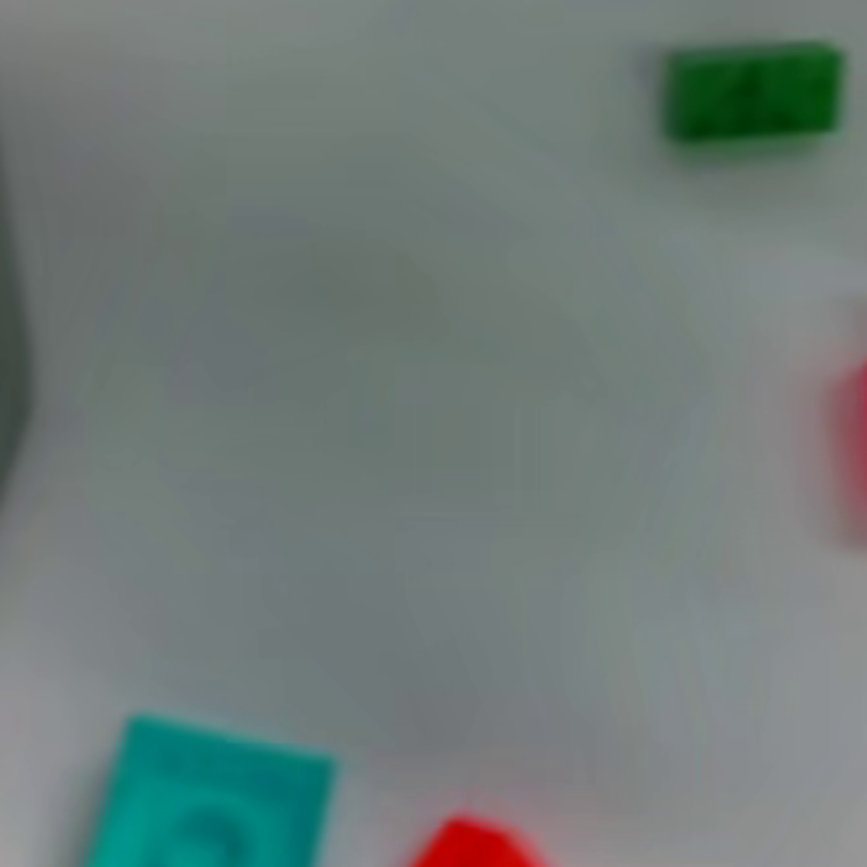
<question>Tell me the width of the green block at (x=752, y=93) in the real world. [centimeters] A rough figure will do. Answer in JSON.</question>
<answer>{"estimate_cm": 2}</answer>
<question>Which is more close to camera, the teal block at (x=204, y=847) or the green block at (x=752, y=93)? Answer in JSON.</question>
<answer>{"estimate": "teal block"}</answer>
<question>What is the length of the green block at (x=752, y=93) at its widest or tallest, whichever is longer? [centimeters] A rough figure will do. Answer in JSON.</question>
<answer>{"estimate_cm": 3}</answer>
